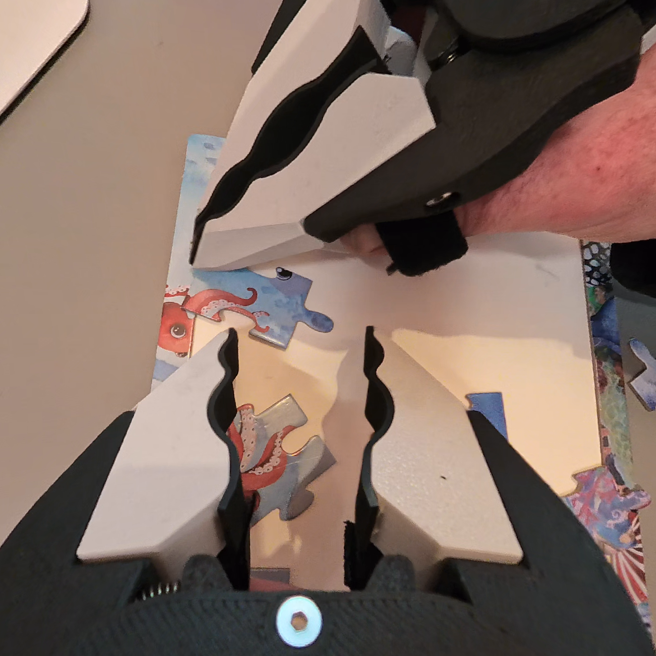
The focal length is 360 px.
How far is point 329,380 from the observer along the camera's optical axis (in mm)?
155

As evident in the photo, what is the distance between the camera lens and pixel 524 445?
0.17 meters

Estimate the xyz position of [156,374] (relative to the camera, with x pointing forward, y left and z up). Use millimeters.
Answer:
(141, 70, -19)

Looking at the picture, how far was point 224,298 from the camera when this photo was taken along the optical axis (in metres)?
0.16

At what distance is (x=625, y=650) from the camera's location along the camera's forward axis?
48 millimetres

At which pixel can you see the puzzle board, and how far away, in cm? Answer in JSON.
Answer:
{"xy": [478, 312], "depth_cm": 18.1}

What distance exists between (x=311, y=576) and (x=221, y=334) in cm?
9.9

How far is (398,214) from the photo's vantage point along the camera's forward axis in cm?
9.7

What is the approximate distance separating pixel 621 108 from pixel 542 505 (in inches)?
3.77

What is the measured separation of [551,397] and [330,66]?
0.529 feet

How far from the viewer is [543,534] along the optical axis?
0.06m

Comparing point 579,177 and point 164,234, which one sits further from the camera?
point 164,234

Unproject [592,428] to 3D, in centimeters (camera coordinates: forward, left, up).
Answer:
(17.5, -12.2, -4.8)

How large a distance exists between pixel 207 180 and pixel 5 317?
4.00 inches

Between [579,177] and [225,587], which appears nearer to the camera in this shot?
[225,587]

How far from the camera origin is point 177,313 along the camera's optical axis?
150 millimetres

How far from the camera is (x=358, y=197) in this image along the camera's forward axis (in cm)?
9.7

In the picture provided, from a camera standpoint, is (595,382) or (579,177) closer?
(579,177)
